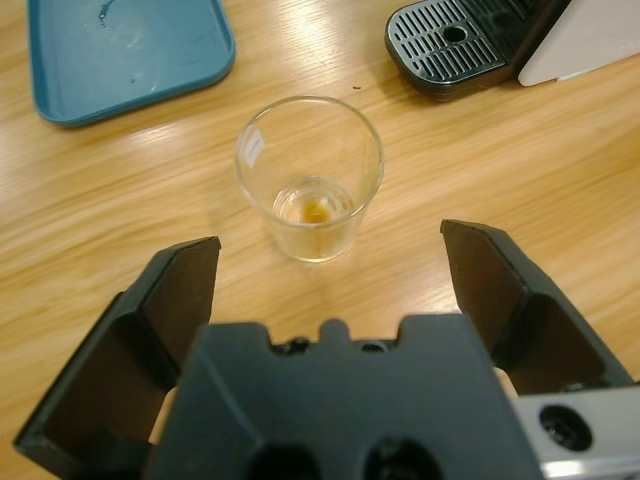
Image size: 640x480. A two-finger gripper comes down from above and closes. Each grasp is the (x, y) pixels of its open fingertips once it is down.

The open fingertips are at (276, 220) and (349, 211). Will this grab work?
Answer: No

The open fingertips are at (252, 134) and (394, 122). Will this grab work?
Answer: No

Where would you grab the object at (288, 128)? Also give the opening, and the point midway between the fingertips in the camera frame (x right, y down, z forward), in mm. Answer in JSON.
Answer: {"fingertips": [[252, 220], [372, 211]], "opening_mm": 90, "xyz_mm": [-10, -32, 222]}

